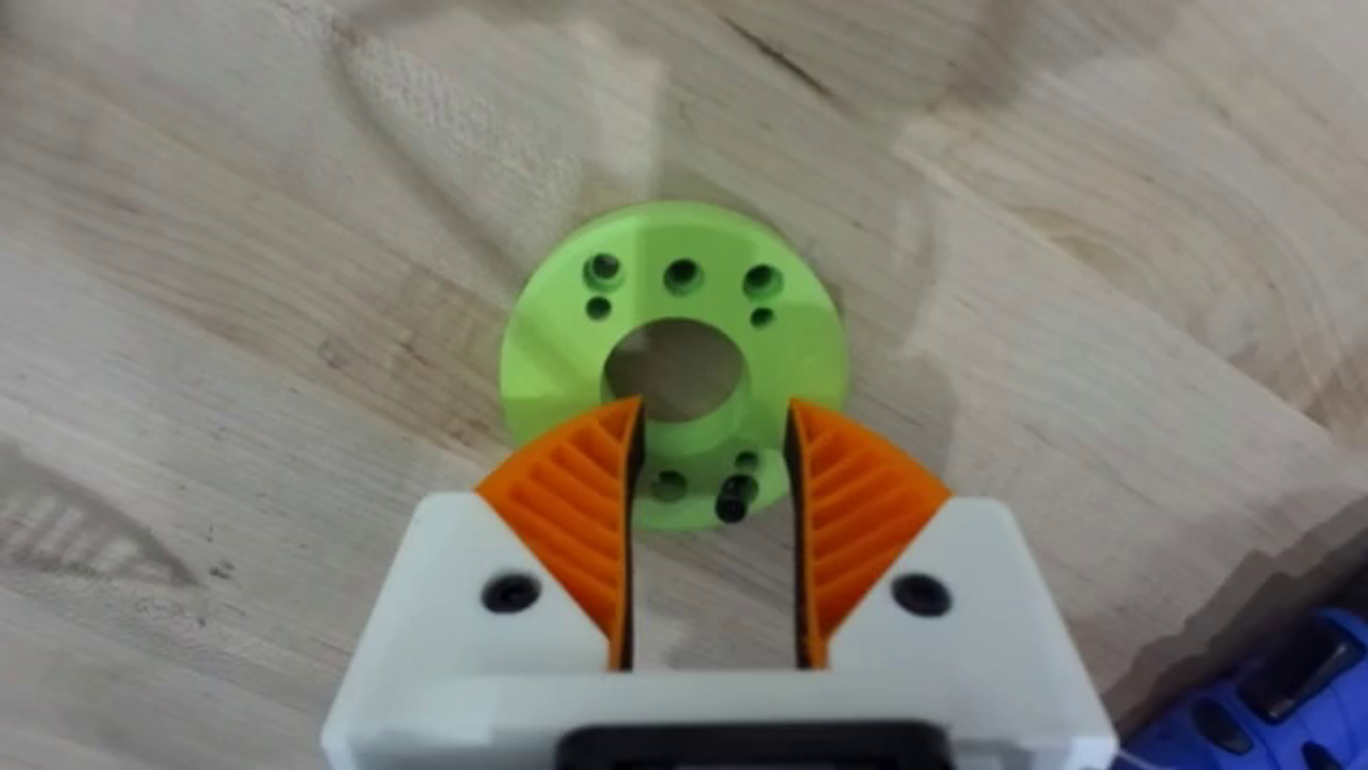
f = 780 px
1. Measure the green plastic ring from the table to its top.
2.1cm
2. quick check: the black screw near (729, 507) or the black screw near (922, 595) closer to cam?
the black screw near (922, 595)
